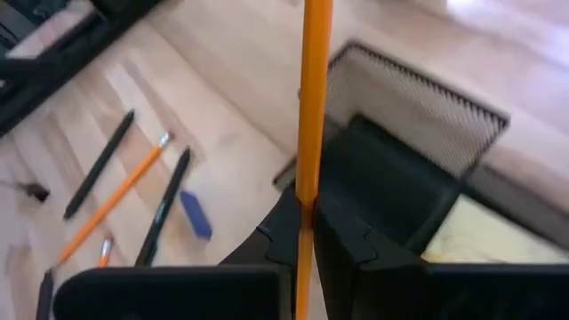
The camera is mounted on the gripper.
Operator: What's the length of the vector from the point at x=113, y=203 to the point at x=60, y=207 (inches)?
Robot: 3in
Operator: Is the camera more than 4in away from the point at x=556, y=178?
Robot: Yes
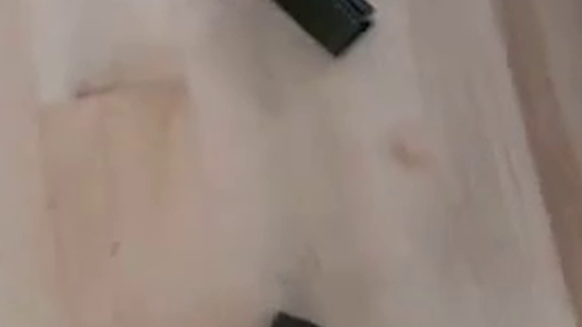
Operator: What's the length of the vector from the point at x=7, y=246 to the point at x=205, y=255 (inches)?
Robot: 2in
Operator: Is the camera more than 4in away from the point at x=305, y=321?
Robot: Yes
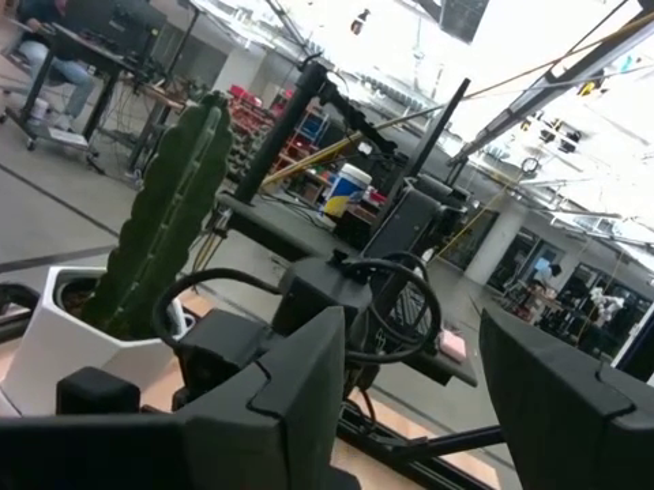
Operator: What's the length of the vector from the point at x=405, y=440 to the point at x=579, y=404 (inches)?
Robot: 29in
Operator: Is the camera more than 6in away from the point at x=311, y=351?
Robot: No
